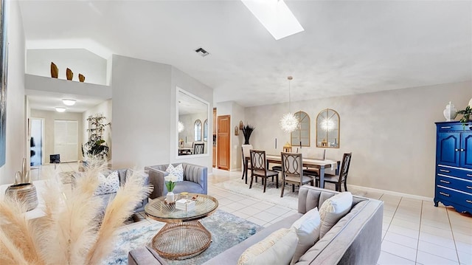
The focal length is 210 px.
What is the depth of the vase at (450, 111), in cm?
391.0
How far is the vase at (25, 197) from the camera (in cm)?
151.4
